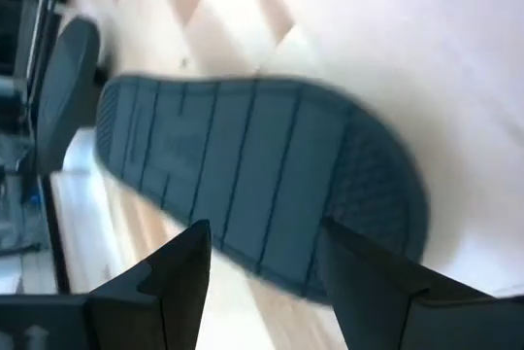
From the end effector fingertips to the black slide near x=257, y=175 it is two inches.
